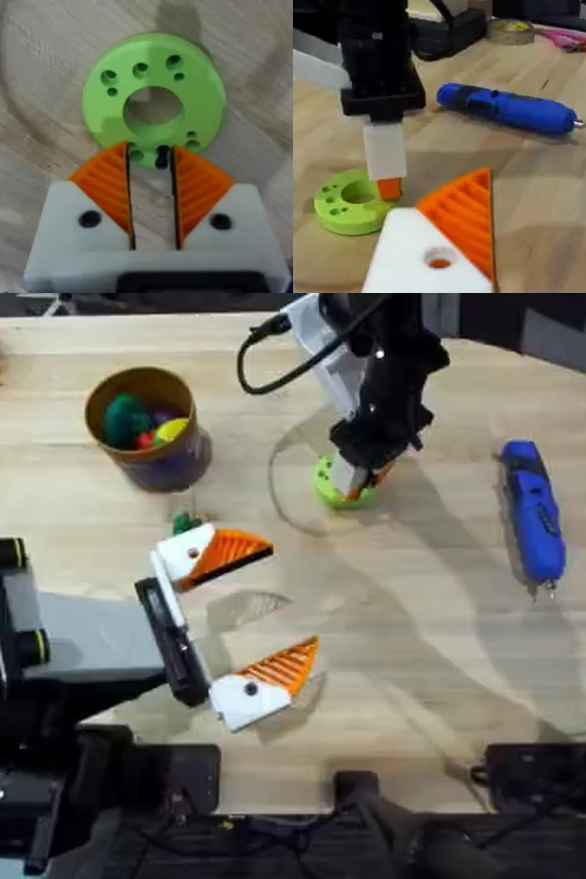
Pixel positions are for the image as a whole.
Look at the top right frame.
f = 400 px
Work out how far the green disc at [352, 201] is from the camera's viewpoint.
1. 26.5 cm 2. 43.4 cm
2.
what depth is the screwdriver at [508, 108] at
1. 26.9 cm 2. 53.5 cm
2.
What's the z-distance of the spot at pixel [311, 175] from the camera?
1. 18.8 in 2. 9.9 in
1.
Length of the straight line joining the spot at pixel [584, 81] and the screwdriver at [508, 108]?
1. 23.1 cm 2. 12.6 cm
1.
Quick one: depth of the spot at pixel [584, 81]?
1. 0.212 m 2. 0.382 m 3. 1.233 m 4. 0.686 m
4.
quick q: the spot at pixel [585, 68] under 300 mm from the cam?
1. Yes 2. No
2.
